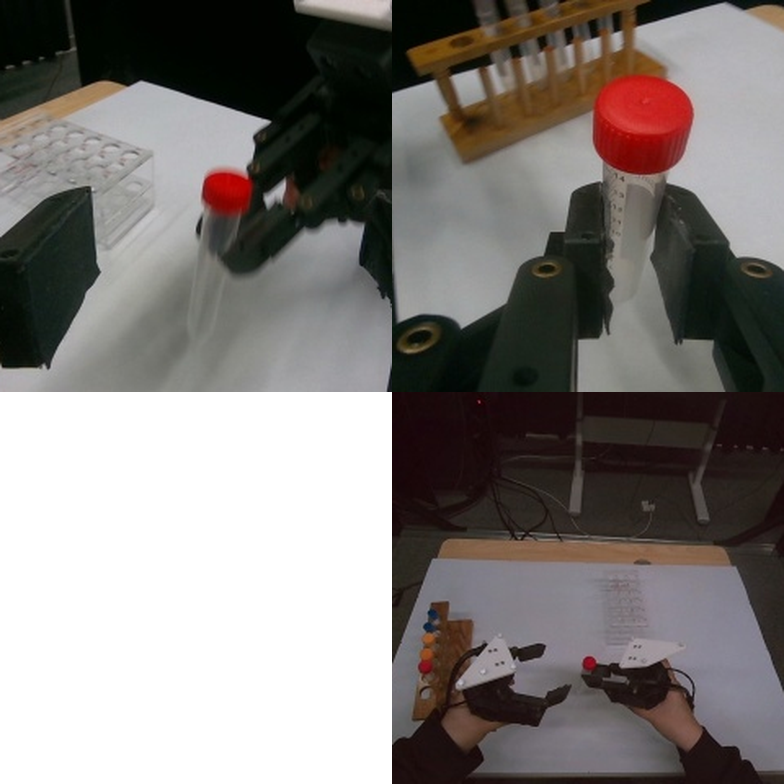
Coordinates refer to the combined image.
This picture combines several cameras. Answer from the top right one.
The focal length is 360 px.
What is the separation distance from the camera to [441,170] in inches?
12.89

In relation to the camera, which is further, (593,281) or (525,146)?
(525,146)

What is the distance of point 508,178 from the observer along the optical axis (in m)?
0.313

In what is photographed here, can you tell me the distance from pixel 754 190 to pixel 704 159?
0.164 feet

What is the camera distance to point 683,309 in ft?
0.256

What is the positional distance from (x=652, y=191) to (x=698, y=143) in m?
0.269

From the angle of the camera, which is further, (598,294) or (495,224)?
(495,224)

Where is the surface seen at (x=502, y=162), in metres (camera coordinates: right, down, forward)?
(-0.078, -0.031, 0.328)

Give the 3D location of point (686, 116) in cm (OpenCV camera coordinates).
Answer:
(1.7, -1.3, 6.0)

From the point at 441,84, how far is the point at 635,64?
20.7 centimetres

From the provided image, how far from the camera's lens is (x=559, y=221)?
27.6 centimetres

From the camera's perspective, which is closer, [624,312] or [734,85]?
[624,312]

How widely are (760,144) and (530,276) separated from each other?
0.304m

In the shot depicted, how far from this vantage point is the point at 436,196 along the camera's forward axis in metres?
0.305

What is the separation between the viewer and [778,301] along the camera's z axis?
6.0cm

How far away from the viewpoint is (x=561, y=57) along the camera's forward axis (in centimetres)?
36.8

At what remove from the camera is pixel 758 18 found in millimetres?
533
